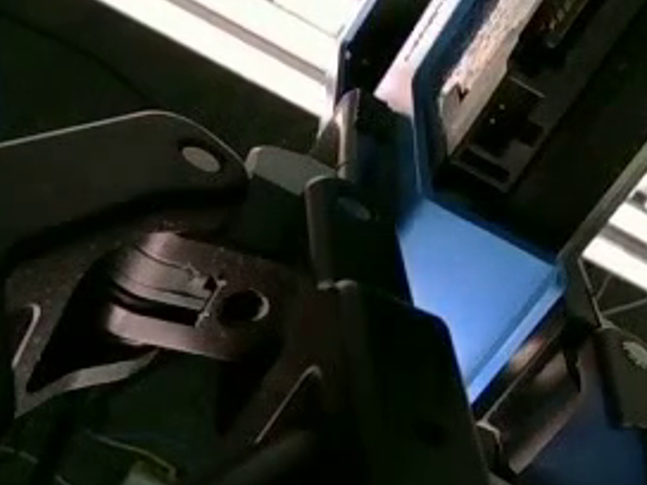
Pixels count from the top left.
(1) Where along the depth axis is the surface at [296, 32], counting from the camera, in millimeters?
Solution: 414
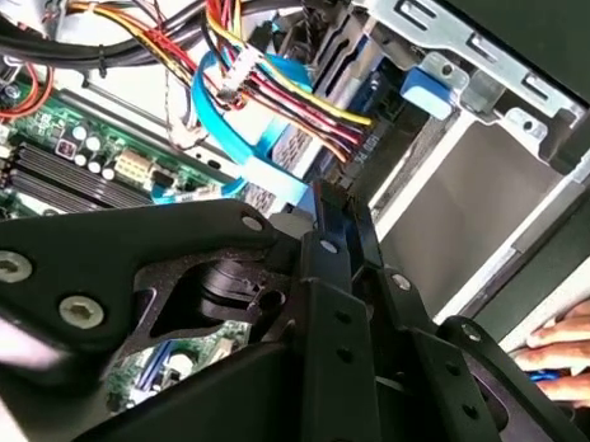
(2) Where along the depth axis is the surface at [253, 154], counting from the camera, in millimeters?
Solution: 155
